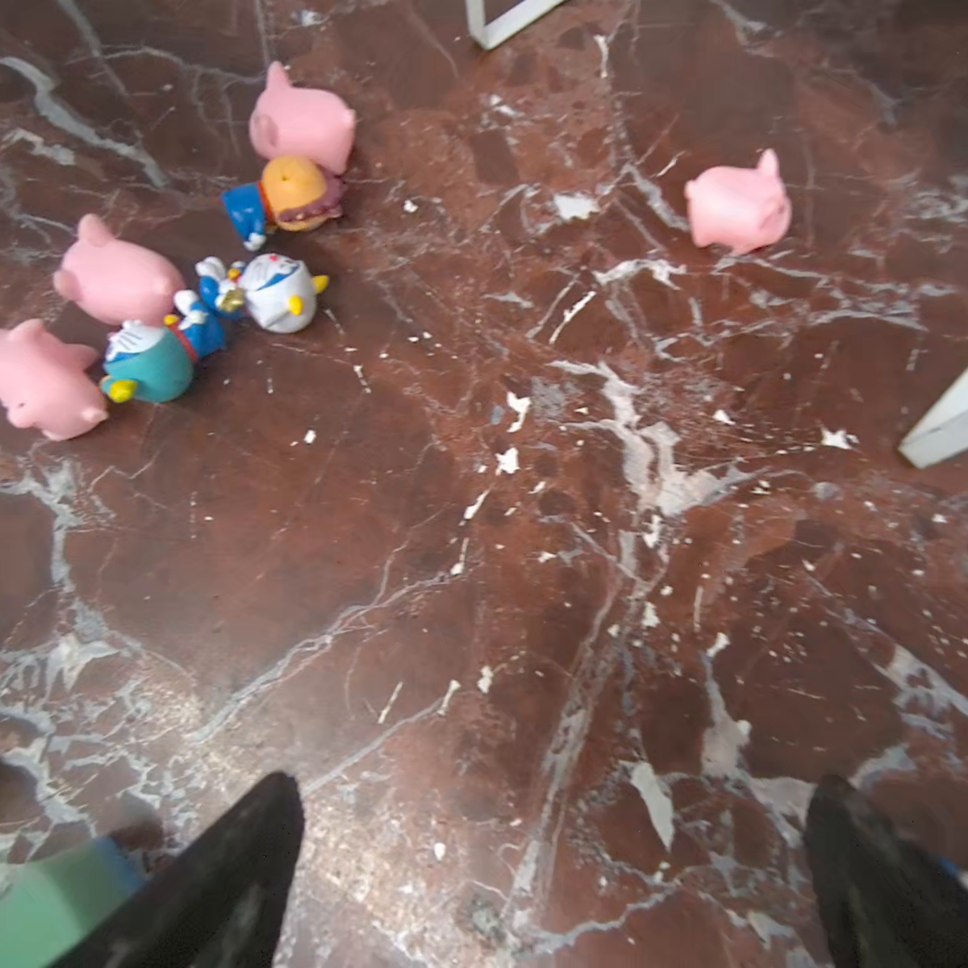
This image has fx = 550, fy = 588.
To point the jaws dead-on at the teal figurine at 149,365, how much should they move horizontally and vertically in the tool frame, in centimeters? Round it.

Left: 15 centimeters, up: 3 centimeters

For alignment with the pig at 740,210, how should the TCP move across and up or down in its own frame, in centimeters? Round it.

Right: 9 centimeters, up: 8 centimeters

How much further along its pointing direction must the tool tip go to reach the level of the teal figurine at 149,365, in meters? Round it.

0.14 meters

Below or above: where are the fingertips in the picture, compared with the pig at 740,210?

Below

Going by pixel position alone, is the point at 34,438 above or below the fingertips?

Above

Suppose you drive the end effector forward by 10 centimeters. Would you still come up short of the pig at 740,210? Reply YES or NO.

YES

